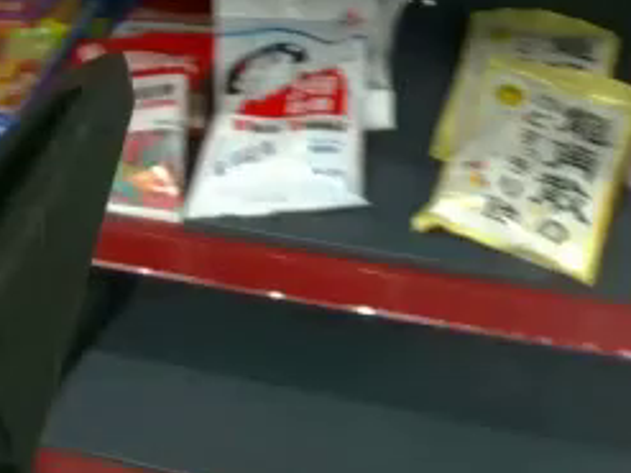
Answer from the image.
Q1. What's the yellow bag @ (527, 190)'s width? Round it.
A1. About 12 cm across.

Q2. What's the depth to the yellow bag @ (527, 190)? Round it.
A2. Roughly 62 cm from the viewpoint.

